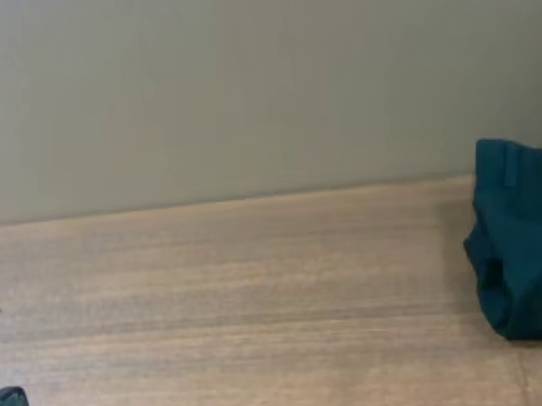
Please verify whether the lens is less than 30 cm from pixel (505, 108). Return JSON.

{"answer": false}

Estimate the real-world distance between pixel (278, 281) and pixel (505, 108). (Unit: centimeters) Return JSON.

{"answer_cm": 29.1}

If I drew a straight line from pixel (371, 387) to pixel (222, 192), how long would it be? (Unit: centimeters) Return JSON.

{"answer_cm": 34.8}

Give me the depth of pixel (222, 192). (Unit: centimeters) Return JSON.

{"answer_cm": 65.7}

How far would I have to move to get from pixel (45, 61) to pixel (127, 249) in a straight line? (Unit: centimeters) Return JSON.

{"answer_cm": 20.8}

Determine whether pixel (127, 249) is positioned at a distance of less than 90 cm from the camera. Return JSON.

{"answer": true}

